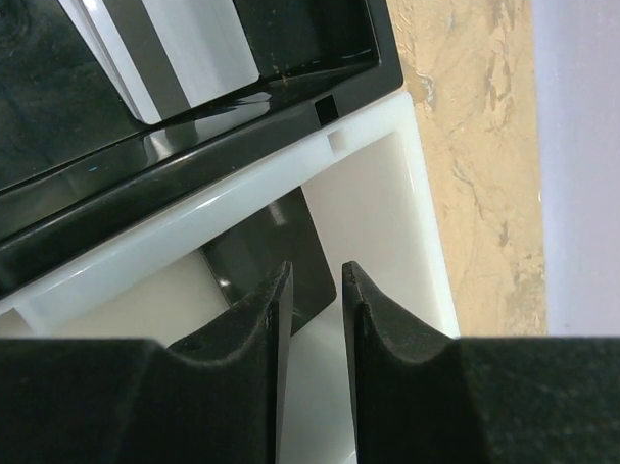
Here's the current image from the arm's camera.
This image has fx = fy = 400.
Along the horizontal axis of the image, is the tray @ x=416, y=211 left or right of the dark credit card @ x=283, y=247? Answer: right
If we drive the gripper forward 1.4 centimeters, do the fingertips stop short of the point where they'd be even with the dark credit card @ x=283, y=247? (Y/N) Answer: Y
